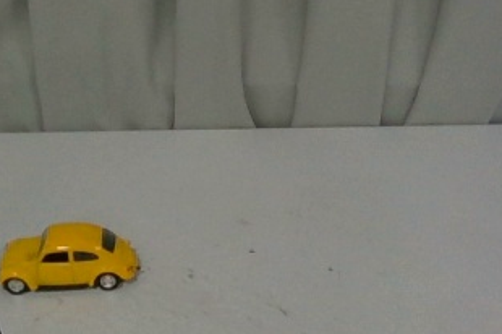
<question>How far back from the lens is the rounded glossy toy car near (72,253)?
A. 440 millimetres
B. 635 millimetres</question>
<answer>A.</answer>
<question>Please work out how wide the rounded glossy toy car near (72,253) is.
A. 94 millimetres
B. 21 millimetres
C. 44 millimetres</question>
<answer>C.</answer>
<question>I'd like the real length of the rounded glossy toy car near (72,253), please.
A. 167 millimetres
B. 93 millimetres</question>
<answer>B.</answer>
